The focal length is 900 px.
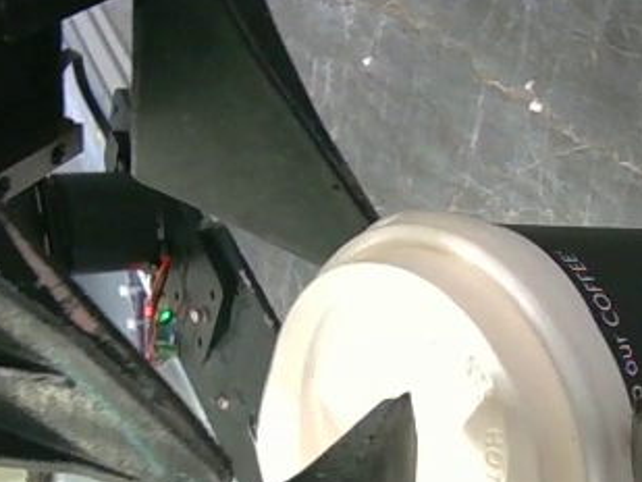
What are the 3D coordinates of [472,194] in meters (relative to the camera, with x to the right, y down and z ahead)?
(0.058, -0.018, 0.341)

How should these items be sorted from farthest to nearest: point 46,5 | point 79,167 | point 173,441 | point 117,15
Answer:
point 79,167 > point 117,15 > point 46,5 > point 173,441

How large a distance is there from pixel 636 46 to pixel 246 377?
12.97 inches

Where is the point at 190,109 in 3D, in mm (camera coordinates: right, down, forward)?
(-31, -32, 241)

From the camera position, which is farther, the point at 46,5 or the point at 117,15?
the point at 117,15

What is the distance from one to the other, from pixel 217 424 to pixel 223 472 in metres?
0.409

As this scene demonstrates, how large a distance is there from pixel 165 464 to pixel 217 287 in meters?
0.367

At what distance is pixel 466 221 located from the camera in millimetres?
165

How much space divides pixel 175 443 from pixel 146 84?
10.7cm

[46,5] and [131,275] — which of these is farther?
[131,275]

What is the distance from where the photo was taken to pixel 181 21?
22.9 cm

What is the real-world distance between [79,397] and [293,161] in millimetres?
87

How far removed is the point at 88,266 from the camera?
578 mm

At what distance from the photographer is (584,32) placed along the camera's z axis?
283 millimetres

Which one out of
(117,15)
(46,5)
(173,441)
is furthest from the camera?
(117,15)

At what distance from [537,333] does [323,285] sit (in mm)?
48

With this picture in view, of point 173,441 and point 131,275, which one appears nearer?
point 173,441

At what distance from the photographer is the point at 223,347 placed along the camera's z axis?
55.7 cm

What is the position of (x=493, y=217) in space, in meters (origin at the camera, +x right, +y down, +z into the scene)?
(0.064, -0.009, 0.330)

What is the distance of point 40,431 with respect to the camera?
0.180m

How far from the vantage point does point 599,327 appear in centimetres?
15.6

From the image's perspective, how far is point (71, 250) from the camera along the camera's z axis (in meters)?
0.565

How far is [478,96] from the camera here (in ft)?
1.092
